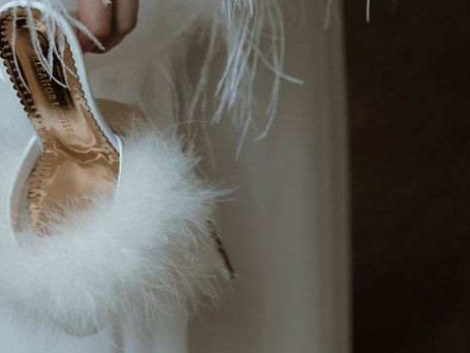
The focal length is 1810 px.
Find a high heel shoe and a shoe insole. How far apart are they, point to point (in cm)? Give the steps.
High heel shoe: at (87, 199), depth ≈ 119.3 cm
Shoe insole: at (55, 123), depth ≈ 119.2 cm
Difference across the image ≈ 5.4 cm
Depth difference = 119.3 − 119.2 = 0.1 cm
Straight-line distance = √(difference across the image² + depth difference²) = √(5.4² + 0.1²) = 5.4 cm
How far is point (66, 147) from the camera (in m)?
1.209
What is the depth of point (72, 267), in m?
1.160
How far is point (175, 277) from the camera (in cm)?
121.1
